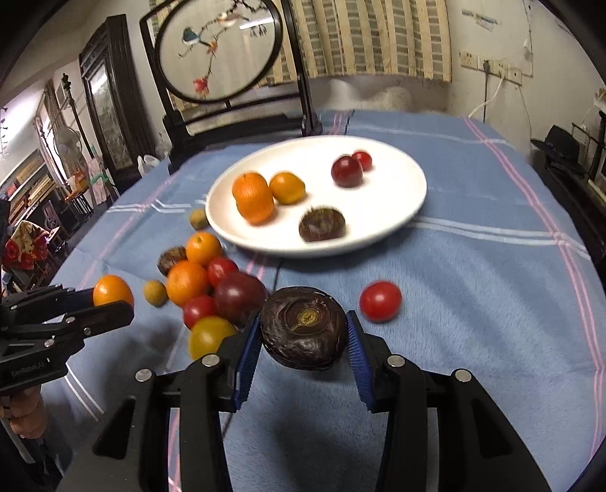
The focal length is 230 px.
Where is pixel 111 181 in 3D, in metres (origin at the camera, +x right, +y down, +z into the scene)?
(-1.583, -0.628, 1.351)

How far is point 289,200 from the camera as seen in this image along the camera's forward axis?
255mm

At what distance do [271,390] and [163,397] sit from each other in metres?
0.09

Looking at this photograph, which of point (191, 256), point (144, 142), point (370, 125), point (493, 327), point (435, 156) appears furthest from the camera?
point (144, 142)

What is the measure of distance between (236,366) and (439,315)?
0.475 feet

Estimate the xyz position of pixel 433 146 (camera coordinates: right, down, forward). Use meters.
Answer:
(0.237, -0.204, 0.347)

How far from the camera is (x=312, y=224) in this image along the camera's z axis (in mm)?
201

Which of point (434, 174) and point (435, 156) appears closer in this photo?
point (434, 174)

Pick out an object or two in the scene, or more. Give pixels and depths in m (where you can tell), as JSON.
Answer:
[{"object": "single red tomato", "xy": [380, 301], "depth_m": 0.147}, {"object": "white plate", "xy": [401, 186], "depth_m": 0.246}, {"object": "dark brown water chestnut", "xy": [303, 333]}, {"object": "black-framed round screen", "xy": [219, 49]}]

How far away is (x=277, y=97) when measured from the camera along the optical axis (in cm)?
37.7

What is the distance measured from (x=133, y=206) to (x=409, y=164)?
50.6 cm

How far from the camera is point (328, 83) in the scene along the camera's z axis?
0.85 meters

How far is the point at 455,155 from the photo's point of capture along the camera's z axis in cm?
31.5

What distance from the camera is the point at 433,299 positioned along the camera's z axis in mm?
158

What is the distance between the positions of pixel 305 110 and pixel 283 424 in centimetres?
46.2

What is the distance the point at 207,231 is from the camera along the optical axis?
0.896 ft

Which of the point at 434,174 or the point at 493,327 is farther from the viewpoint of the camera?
the point at 434,174

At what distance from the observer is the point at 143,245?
28.0 centimetres
